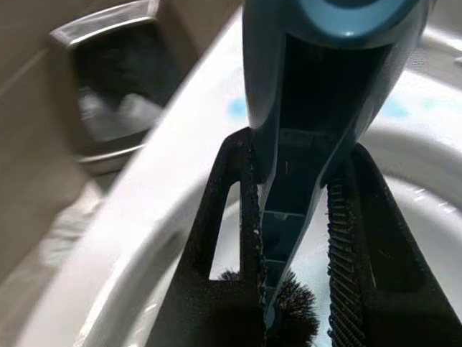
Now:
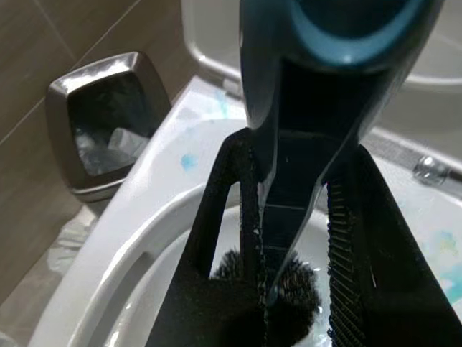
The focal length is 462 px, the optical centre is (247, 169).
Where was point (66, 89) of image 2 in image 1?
[71, 39]
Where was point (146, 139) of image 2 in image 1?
[165, 107]
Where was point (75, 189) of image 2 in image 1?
[80, 156]
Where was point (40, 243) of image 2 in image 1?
[32, 232]
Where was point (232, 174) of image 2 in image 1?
on the gripper
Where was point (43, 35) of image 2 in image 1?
out of view
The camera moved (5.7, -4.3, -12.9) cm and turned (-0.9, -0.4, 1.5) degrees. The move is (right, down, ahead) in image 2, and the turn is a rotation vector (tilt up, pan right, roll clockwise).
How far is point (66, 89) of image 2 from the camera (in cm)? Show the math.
In image 1: (71, 39)
Lens distortion: small
With the camera's turn undone = (71, 39) rotated by (0.9, 0.4, -1.5) degrees = (70, 36)
Parallax in y = 36 − 89 = -53 px
Pixels from centre = 36 − 169 = -133 px
Depth = (focal length × move down − pixels from centre × move ahead) / parallax = (462 × (-4.3) − (-133) × (-12.9)) / (-53) = (-1986.6 − 1715.7) / (-53) = -3702.3 / (-53) = 69.9 cm
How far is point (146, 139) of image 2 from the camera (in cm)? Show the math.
In image 1: (165, 107)
Lens distortion: small
With the camera's turn undone = (165, 107) rotated by (0.9, 0.4, -1.5) degrees = (166, 102)
Parallax in y = 102 − 139 = -37 px
Pixels from centre = 102 − 169 = -67 px
Depth = (focal length × move down − pixels from centre × move ahead) / parallax = (462 × (-4.3) − (-67) × (-12.9)) / (-37) = (-1986.6 − 864.3) / (-37) = -2850.9 / (-37) = 77.1 cm
